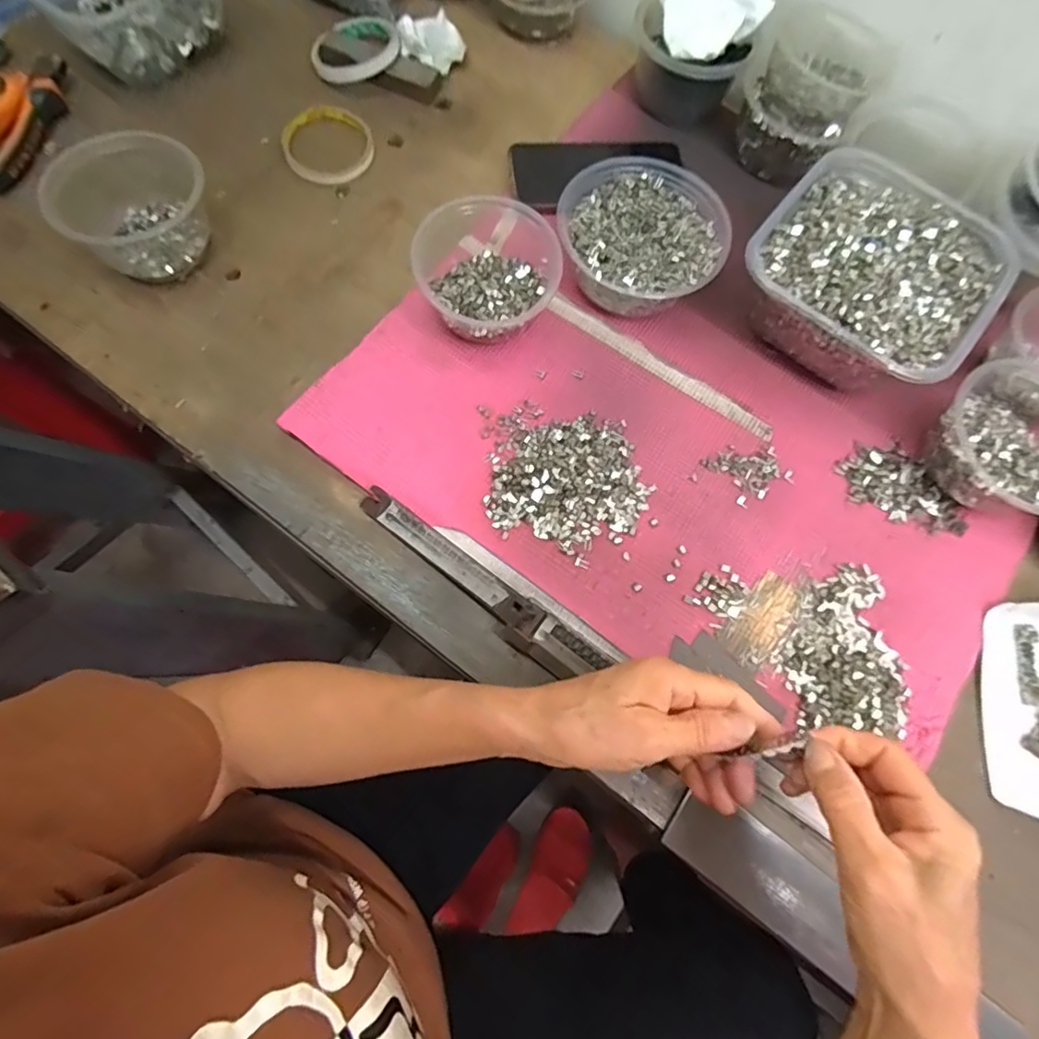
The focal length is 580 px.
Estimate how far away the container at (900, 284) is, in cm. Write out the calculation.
Edge pixels: (771, 211), (975, 347)
Physical span ≈ 20.0 cm
Apparent span = √((975 − 771)² + (347 − 211)²) = 245 px
Depth = focal length × physical span / apparent span = 580 × 20.0 / 245 = 47.3 cm
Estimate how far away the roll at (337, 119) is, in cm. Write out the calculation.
Edge pixels: (281, 146), (374, 146)
Physical span ≈ 8.9 cm
Apparent span = 374 − 281 = 93 px
Depth = focal length × physical span / apparent span = 580 × 8.9 / 93 = 55.5 cm
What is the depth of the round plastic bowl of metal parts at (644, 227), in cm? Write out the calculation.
Edge pixels: (557, 233), (731, 233)
Physical span ≈ 14.6 cm
Apparent span = 731 − 557 = 174 px
Depth = focal length × physical span / apparent span = 580 × 14.6 / 174 = 48.7 cm
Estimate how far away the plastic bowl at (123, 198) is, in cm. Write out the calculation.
Edge pixels: (38, 206), (205, 206)
Physical span ≈ 13.7 cm
Apparent span = 205 − 38 = 167 px
Depth = focal length × physical span / apparent span = 580 × 13.7 / 167 = 47.6 cm
